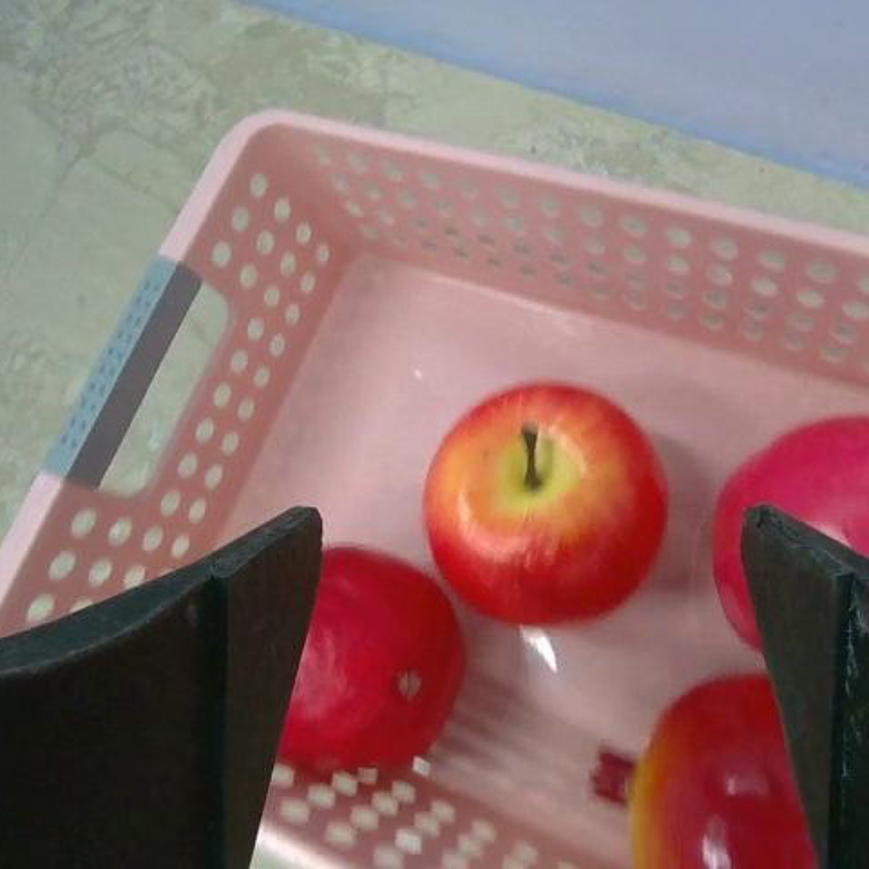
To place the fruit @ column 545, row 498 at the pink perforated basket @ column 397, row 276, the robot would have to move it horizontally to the left in the image.
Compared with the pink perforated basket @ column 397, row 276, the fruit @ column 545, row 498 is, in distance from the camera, closer.
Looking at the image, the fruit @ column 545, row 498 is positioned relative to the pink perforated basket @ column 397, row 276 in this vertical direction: down.
